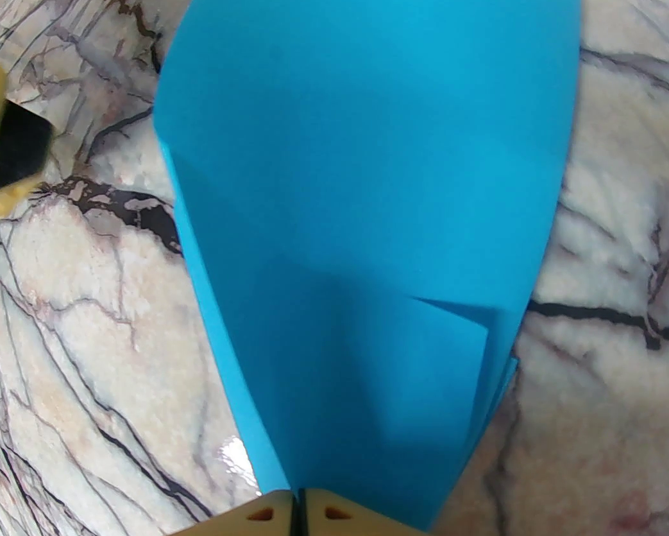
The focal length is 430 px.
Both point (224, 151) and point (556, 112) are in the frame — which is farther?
point (224, 151)

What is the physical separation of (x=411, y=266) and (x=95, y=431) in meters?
0.12

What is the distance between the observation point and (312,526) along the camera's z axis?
0.07 meters

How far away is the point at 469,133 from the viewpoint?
0.293 ft

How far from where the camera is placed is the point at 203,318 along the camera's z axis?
11.1cm

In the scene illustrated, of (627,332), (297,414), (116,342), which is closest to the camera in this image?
(627,332)

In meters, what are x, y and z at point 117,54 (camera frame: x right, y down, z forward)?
(-0.091, -0.094, 0.151)

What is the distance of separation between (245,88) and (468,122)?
6.3cm

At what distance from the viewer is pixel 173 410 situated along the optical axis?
111 millimetres

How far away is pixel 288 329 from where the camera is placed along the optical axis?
100 millimetres

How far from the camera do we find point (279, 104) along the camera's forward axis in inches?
4.31

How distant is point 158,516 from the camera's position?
10.9cm

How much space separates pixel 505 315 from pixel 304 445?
53mm

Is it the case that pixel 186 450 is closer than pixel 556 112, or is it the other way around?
pixel 556 112

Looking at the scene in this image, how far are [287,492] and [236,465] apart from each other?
0.03 meters

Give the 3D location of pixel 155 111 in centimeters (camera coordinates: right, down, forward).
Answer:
(-5.9, -5.3, 12.9)

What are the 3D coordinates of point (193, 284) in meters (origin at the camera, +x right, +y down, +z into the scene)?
(-0.038, 0.004, 0.114)

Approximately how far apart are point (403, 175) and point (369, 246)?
0.058ft

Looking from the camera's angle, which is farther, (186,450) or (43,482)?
(43,482)

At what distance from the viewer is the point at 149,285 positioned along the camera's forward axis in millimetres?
121

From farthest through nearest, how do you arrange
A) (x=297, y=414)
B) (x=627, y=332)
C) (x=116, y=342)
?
(x=116, y=342)
(x=297, y=414)
(x=627, y=332)

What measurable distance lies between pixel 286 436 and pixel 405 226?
0.06 m

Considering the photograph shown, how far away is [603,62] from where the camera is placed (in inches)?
3.09
